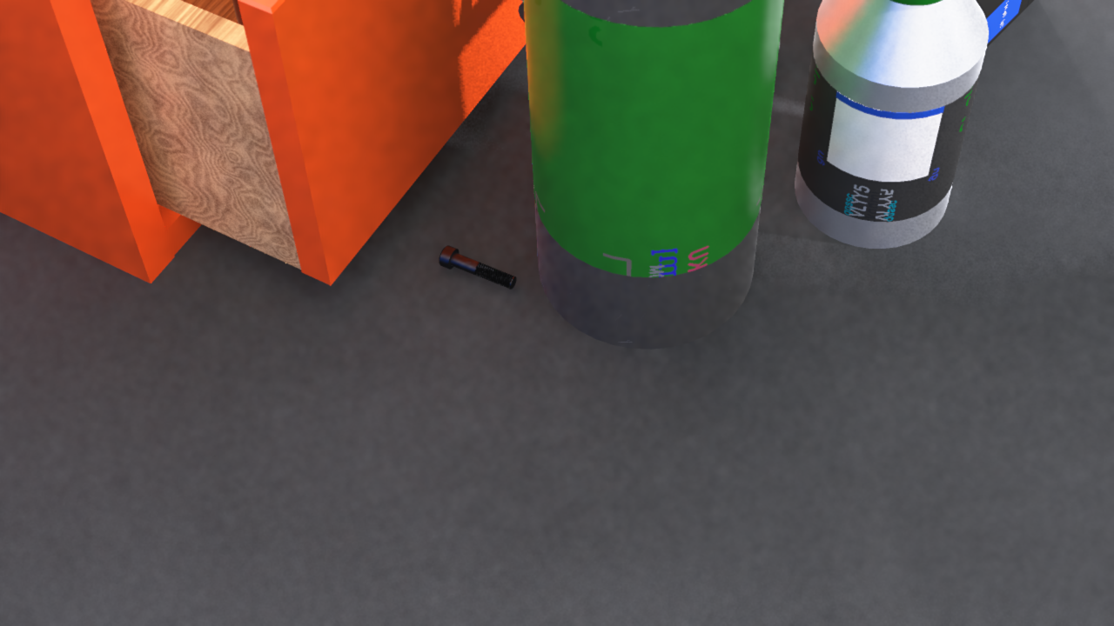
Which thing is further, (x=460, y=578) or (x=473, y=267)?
(x=473, y=267)

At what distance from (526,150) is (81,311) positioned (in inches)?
6.71

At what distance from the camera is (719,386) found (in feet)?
1.861

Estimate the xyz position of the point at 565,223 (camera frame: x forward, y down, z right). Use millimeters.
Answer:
(541, -28, 3)

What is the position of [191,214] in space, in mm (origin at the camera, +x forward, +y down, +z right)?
(596, -35, -128)

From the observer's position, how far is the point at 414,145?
0.592 meters

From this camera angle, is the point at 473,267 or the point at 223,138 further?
the point at 473,267

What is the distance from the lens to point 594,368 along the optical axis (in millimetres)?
573

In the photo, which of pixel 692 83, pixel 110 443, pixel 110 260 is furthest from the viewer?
pixel 110 260

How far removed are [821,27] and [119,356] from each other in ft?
0.854

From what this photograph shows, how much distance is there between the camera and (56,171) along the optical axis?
0.572 metres

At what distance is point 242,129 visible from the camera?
53.5cm

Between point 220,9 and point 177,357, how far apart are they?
154 mm

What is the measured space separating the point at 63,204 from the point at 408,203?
0.121m

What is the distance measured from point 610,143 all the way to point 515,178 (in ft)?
0.430

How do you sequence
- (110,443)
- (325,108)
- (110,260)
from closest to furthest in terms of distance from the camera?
(325,108)
(110,443)
(110,260)

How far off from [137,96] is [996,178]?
0.305 metres

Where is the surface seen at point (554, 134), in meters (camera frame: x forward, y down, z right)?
(0.512, -0.054, -0.001)

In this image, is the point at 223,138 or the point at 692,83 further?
the point at 223,138

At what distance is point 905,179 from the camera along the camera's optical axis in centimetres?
57.1

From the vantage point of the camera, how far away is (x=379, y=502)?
544mm

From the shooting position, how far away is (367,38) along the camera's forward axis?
1.742ft

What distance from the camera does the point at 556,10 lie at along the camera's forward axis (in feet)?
1.536
